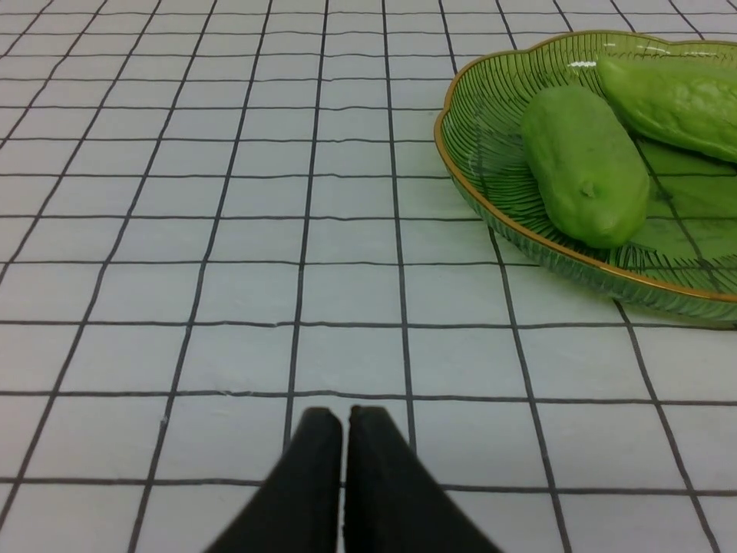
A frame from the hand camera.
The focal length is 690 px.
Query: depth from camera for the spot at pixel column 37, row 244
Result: 341 mm.
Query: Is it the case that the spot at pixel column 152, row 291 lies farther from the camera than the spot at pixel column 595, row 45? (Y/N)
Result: N.
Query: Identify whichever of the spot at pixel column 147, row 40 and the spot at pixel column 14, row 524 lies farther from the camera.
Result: The spot at pixel column 147, row 40.
